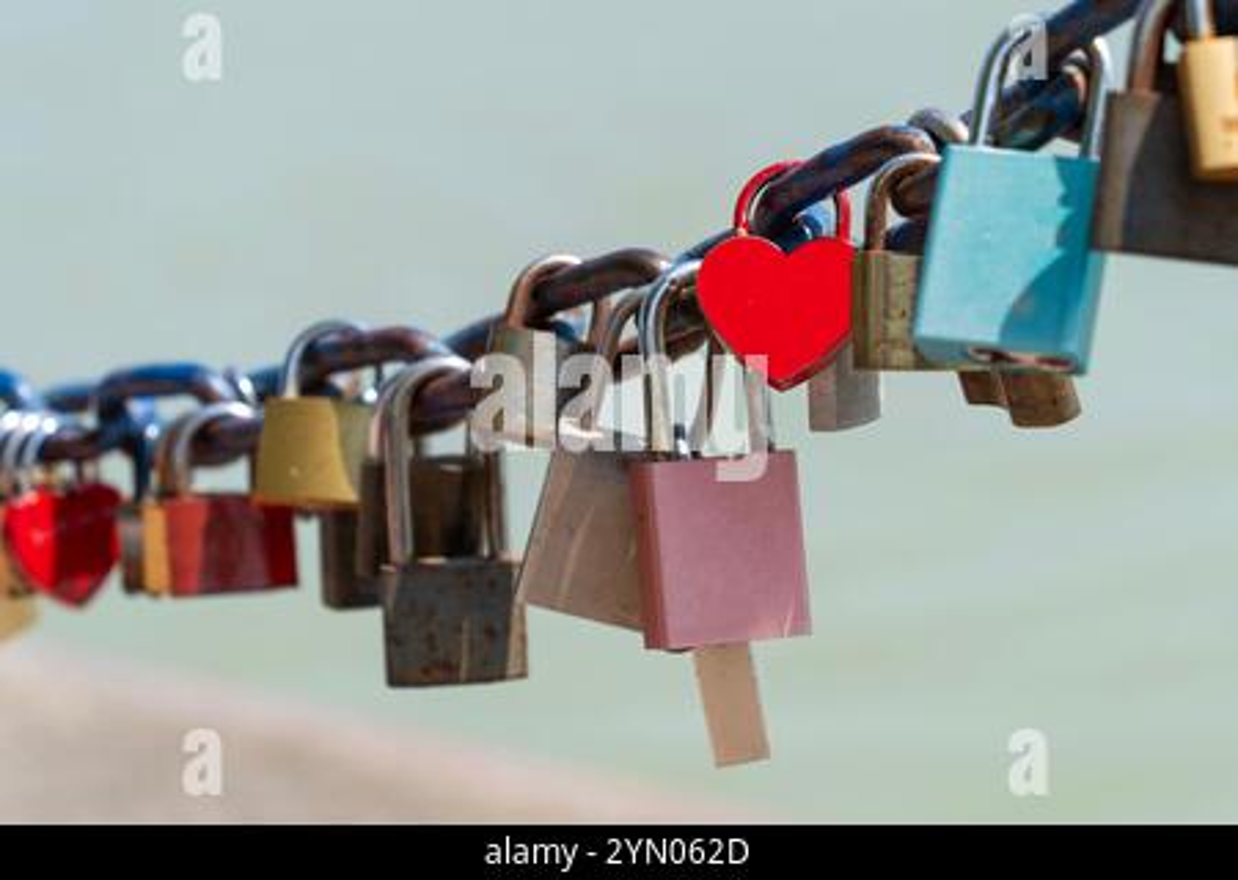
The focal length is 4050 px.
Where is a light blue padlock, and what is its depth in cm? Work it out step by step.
Position in the image: (1013, 243)
Edge pixels: (997, 364), (1027, 31)
Apparent size = √((1027 - 997)² + (364 - 31)²) = 334 px
True size ≈ 6.6 cm
Depth = focal length · true size / apparent size = 4050 · 6.6 / 334 = 80.0 cm
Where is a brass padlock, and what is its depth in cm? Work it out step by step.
Position in the image: (590, 515)
Edge pixels: (579, 617), (620, 301)
Apparent size = √((620 - 579)² + (617 - 301)²) = 319 px
True size ≈ 7.7 cm
Depth = focal length · true size / apparent size = 4050 · 7.7 / 319 = 97.8 cm
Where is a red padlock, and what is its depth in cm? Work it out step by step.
Position in the image: (779, 292)
Edge pixels: (768, 169), (788, 389)
Apparent size = √((788 - 768)² + (389 - 169)²) = 221 px
True size ≈ 4.9 cm
Depth = focal length · true size / apparent size = 4050 · 4.9 / 221 = 89.8 cm
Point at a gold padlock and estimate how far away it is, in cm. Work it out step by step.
Position in the image: (312, 438)
Edge pixels: (309, 507), (315, 325)
Apparent size = √((315 - 309)² + (507 - 325)²) = 182 px
True size ≈ 5.2 cm
Depth = focal length · true size / apparent size = 4050 · 5.2 / 182 = 115.7 cm
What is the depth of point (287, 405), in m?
1.17
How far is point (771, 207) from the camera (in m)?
0.91
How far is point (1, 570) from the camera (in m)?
1.38
